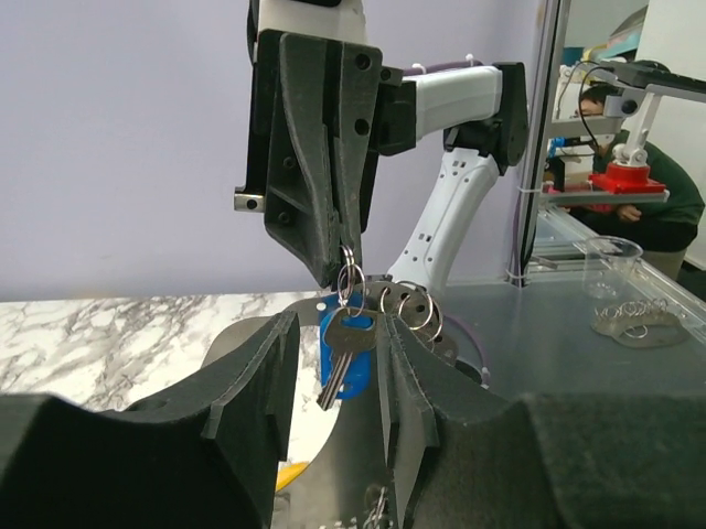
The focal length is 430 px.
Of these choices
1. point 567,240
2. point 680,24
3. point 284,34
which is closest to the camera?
point 284,34

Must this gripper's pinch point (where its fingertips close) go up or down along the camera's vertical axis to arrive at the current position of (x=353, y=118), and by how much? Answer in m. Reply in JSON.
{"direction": "up", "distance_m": 0.092}

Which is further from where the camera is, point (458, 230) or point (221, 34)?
point (221, 34)

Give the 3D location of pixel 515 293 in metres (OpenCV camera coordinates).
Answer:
(0.295, 0.044, 0.800)

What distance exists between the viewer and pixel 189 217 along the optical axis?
785 mm

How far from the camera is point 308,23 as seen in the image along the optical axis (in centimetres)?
21.8

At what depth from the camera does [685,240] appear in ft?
6.093

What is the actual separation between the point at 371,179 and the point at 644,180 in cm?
135.4

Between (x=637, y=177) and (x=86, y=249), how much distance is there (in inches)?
56.72

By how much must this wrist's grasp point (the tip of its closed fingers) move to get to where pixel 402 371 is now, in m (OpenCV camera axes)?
(0.016, 0.003, -0.056)

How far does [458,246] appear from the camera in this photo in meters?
0.528

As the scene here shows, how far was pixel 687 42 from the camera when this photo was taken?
269.1 cm

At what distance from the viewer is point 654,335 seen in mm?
666

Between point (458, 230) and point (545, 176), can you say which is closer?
point (458, 230)

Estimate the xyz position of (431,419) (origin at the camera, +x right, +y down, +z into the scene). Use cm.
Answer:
(1.1, 2.1, 6.1)

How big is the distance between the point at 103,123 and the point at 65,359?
1.258 ft

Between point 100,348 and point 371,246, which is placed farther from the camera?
point 371,246

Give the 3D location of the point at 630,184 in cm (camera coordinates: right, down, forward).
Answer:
(81.3, -25.3, 127.1)

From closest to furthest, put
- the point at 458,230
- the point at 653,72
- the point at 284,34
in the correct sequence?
the point at 284,34, the point at 458,230, the point at 653,72

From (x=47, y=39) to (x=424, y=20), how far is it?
1.869 ft

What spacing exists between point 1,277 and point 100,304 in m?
0.219

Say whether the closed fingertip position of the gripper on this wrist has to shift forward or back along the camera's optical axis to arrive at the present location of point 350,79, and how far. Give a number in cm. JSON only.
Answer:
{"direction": "forward", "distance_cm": 6.1}

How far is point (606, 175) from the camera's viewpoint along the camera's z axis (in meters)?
1.318

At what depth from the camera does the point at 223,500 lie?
0.235ft

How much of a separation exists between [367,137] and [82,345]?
67.3cm

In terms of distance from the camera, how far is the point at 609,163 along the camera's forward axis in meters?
1.320

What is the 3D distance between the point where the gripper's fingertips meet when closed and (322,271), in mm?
37
